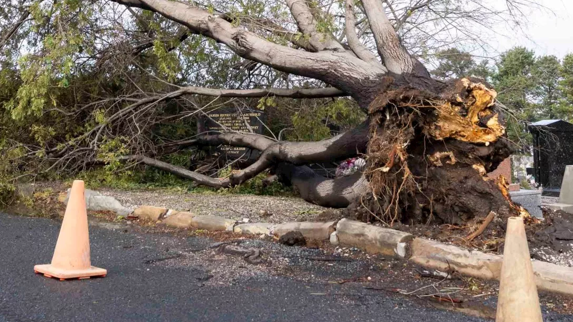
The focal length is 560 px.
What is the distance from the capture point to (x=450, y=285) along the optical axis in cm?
493

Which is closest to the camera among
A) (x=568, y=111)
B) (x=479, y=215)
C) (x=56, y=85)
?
(x=479, y=215)

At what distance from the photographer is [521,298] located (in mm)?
3480

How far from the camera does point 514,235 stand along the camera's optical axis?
3.64m

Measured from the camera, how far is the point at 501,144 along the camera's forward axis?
6712mm

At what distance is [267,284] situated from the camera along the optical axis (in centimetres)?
499

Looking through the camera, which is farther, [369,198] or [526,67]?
[526,67]

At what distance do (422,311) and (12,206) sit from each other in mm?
8738

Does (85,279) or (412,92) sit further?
(412,92)

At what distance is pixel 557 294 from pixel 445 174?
7.71ft

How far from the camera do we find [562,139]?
12.3 m

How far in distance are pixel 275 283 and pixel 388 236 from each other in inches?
62.4

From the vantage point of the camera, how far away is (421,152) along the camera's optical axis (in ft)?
22.9

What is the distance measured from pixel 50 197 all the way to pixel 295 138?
511cm

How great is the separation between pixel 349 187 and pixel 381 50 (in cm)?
232

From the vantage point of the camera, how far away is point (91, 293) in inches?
185

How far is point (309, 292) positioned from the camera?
474cm

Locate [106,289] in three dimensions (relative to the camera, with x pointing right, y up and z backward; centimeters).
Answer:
(-155, -111, -482)

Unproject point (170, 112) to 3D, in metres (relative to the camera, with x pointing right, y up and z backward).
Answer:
(-2.75, 1.15, -13.28)

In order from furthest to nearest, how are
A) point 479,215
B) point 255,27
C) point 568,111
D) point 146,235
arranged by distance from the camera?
point 568,111 > point 255,27 > point 146,235 > point 479,215

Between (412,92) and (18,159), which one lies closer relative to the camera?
(412,92)

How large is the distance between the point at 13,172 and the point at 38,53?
7.77ft

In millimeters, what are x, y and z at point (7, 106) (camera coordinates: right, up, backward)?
(-5088, 997, -10317)
